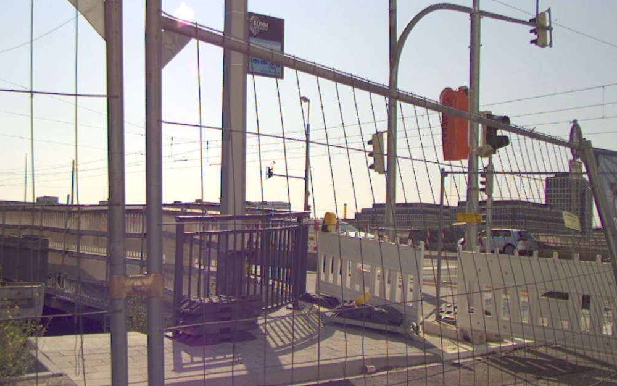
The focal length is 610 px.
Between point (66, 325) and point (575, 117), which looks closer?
point (575, 117)

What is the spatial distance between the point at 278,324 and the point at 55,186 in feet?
20.3

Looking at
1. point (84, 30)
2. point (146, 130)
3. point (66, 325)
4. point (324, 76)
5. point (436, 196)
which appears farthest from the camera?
point (66, 325)

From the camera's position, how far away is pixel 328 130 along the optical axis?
2189 millimetres

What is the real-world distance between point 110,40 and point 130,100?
171 mm

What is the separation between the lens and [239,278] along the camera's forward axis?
915cm

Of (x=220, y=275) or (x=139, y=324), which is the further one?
(x=220, y=275)

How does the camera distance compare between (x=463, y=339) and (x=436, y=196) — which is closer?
(x=463, y=339)

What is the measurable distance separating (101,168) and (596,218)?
139 inches

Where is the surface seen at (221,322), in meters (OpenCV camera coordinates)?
(-0.95, 1.34, 6.45)

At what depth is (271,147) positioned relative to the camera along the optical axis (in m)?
1.77

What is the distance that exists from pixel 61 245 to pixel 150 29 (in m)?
13.7

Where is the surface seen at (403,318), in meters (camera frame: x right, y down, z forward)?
(1.15, 1.53, 7.93)

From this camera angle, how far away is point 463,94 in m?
9.07

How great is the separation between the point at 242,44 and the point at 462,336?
6.81 meters

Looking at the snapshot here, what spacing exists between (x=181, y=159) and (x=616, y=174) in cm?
390

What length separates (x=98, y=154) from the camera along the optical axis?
1.31m

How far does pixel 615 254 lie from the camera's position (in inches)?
169

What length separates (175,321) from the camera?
6.52 meters

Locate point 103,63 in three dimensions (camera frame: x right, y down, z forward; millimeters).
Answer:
(-509, -308, 1454)

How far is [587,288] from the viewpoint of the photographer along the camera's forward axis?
6.93 meters

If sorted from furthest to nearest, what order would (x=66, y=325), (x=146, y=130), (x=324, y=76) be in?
(x=66, y=325)
(x=324, y=76)
(x=146, y=130)

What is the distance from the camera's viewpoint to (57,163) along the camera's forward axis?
4.28ft
